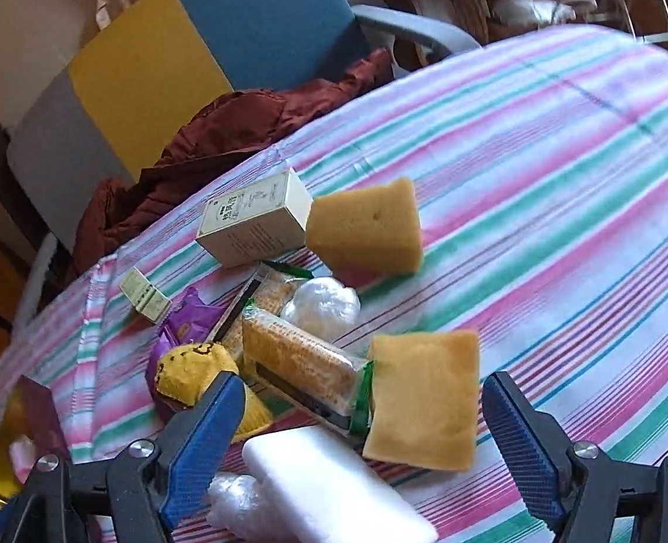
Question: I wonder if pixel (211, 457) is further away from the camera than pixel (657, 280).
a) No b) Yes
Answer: a) No

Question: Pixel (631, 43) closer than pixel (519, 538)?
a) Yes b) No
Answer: b) No

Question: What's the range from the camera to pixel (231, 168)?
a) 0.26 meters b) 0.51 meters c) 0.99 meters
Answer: b) 0.51 meters

